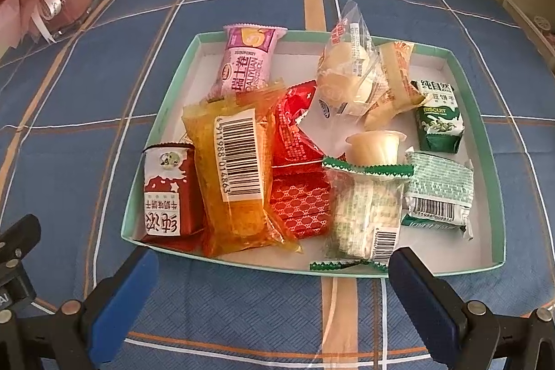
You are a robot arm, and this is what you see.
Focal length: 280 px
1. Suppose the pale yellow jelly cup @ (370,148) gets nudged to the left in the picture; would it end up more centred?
yes
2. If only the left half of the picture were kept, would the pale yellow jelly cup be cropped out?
yes
